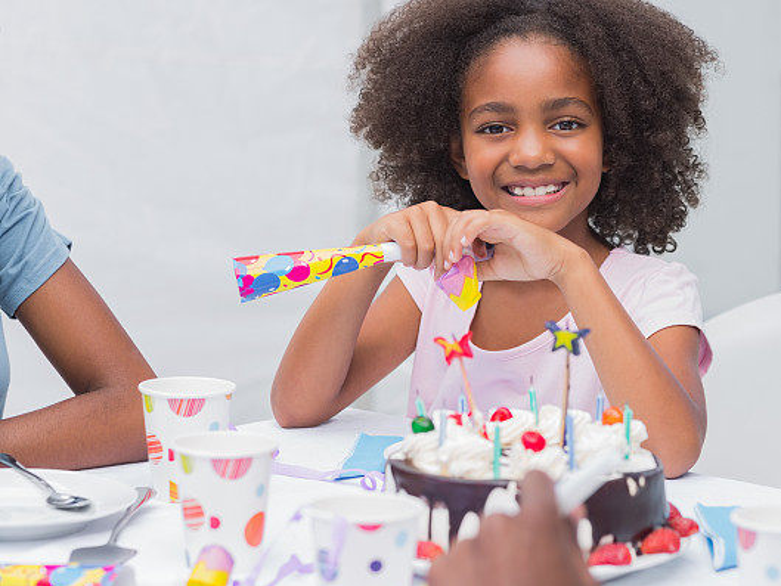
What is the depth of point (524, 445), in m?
2.230
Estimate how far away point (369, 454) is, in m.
2.592
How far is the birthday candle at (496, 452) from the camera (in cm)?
220.9
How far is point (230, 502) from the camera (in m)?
2.183
